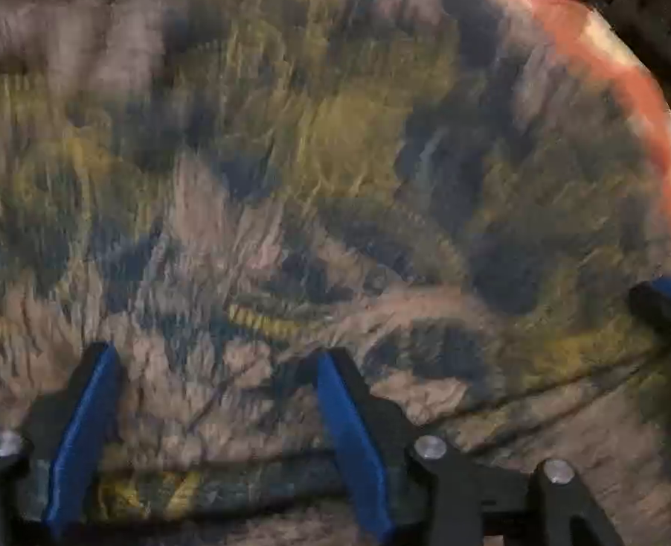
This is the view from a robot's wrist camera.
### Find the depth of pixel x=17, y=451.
about 0.062 m

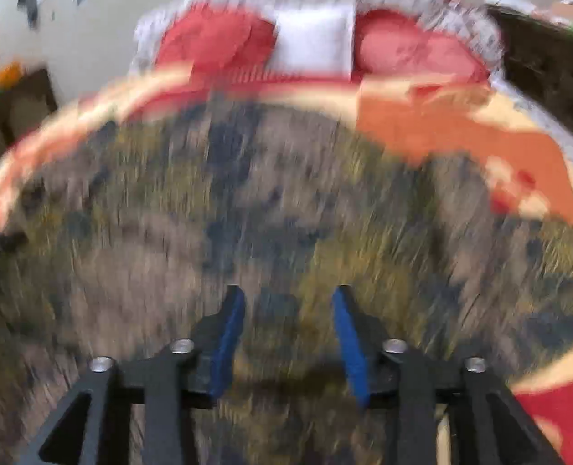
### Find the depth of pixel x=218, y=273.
about 0.168 m

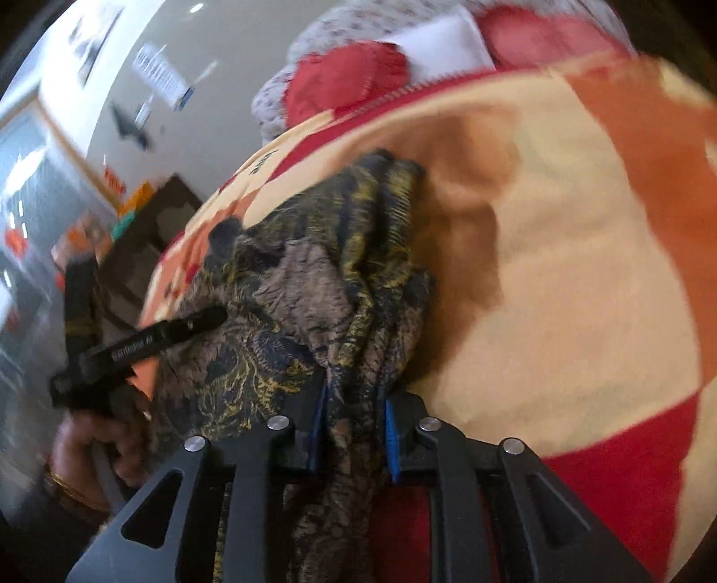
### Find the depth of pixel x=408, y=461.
about 0.065 m

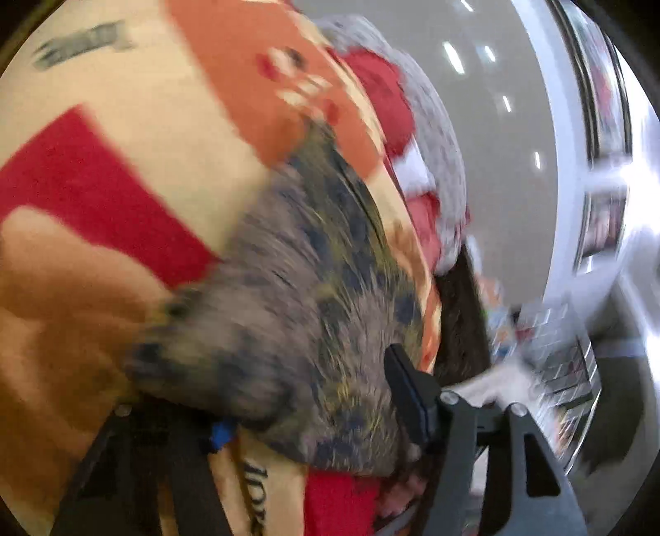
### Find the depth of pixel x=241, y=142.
about 0.134 m

